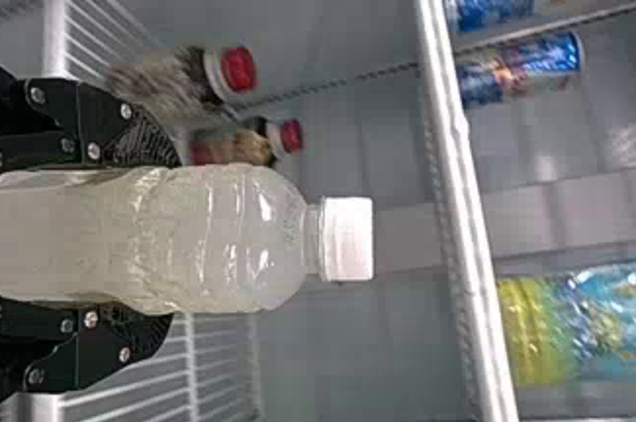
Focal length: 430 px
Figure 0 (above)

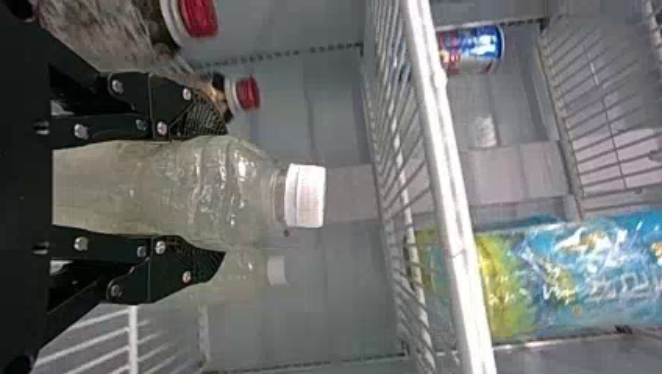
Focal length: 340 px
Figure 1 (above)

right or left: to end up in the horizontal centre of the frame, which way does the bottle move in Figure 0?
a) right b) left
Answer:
a)
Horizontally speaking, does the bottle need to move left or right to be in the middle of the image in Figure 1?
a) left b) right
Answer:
b)
